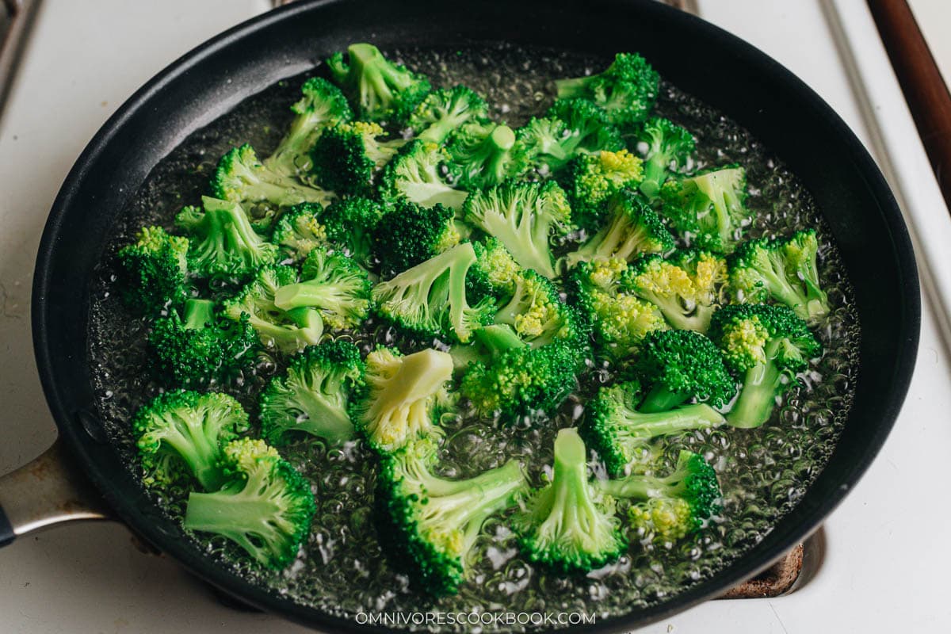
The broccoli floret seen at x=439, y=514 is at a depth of 0.428 metres.
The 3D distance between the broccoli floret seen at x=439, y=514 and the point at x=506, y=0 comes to 0.242 metres.
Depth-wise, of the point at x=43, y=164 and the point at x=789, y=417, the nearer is the point at x=789, y=417.
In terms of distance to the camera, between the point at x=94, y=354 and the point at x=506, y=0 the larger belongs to the point at x=506, y=0.
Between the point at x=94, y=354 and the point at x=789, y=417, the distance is 0.254 metres.
